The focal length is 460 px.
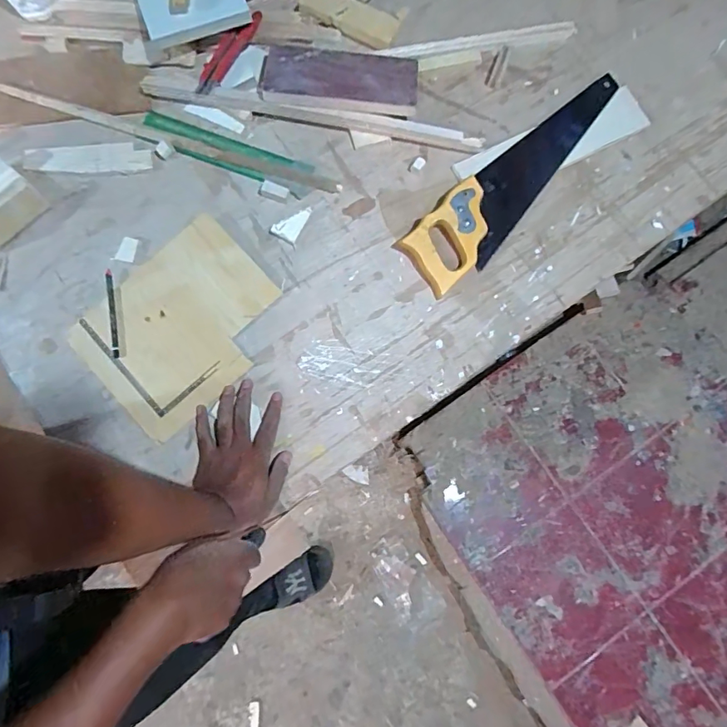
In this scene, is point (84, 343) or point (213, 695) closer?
point (84, 343)

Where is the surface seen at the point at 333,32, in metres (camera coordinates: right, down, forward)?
(-0.045, -0.494, 0.691)

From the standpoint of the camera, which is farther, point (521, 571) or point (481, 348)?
point (521, 571)

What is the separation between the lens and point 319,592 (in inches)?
47.51

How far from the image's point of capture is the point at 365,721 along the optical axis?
1157mm

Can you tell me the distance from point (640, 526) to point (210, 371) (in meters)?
1.121

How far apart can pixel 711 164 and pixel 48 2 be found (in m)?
1.013

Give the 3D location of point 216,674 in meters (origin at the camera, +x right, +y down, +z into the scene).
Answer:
(-0.369, 0.781, 1.165)

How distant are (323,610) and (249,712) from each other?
291 millimetres

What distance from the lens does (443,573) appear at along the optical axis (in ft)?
3.972

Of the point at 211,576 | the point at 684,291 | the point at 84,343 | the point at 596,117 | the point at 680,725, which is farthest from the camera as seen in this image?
the point at 684,291

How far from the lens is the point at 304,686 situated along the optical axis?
3.826ft

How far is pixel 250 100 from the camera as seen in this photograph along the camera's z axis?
0.655 m

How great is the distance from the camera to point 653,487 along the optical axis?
1180mm

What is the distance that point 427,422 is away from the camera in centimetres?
120.0

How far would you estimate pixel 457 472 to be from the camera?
117.3 centimetres

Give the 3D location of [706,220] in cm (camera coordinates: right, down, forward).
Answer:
(104.4, -43.6, 141.0)

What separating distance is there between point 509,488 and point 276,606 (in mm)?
651

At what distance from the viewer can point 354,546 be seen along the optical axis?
123.5cm

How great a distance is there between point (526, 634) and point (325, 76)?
121.5cm

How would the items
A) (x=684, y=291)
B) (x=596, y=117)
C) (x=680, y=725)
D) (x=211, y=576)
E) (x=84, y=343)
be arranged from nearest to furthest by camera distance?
(x=211, y=576), (x=84, y=343), (x=596, y=117), (x=680, y=725), (x=684, y=291)

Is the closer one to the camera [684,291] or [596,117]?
[596,117]

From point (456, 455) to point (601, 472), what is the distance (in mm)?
374
